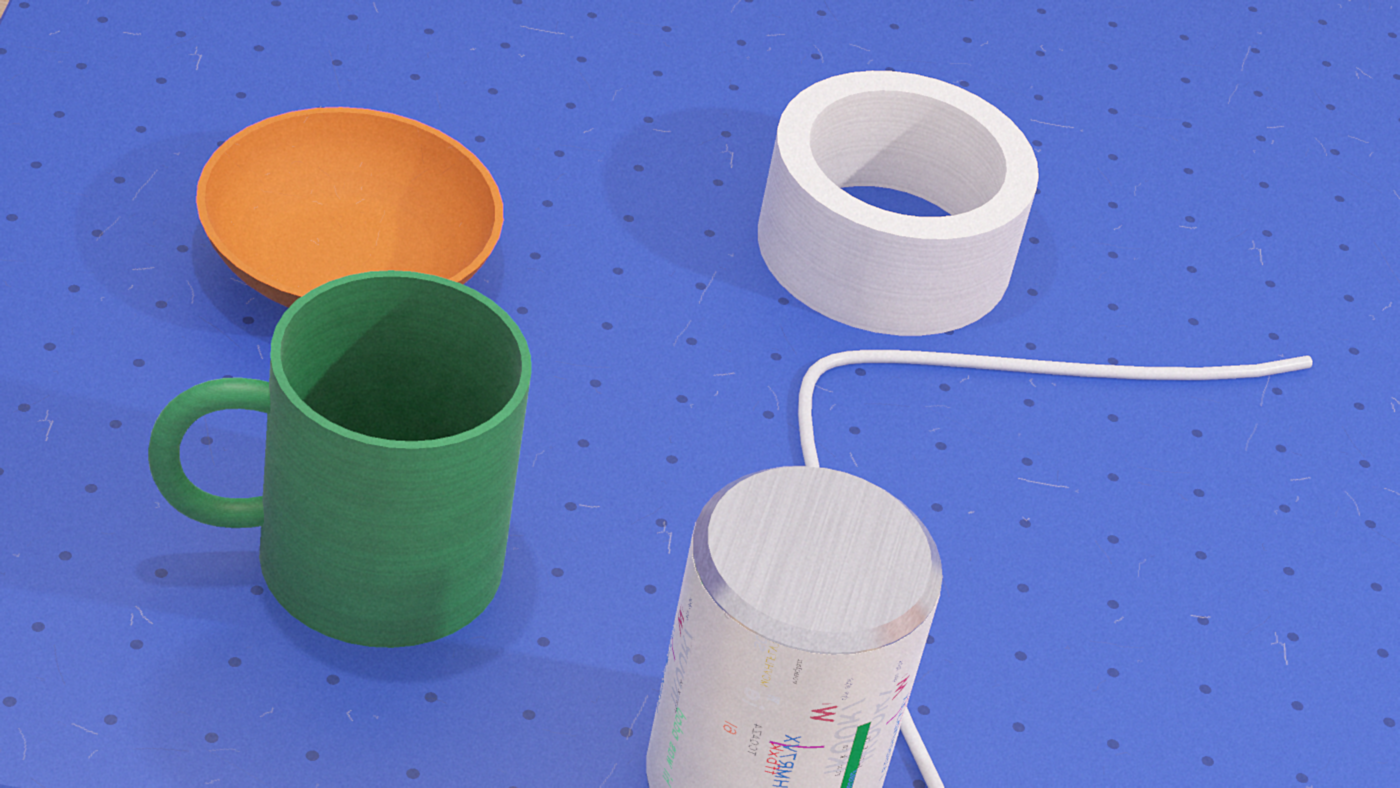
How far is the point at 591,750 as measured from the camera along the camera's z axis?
896 mm

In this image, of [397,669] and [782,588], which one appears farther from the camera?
[397,669]

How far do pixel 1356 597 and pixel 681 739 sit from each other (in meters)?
0.28

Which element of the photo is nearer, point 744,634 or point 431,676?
point 744,634

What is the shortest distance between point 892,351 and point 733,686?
0.852 ft

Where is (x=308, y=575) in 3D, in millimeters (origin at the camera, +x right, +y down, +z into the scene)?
(-125, 58, 901)

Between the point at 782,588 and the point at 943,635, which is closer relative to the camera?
the point at 782,588

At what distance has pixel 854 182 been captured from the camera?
3.684 feet

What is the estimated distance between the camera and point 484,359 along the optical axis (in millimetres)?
919

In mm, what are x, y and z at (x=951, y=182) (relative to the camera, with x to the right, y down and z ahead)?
(99, -83, 1112)

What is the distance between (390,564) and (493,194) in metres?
0.20

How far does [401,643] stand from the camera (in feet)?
3.00

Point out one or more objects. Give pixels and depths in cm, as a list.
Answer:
- bowl (346, 201): 106.6 cm

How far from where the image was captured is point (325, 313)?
90.6 centimetres

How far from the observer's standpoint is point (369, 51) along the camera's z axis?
1.14m

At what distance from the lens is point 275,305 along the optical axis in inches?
40.35

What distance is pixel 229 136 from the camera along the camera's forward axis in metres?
1.09

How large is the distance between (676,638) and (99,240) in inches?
12.47
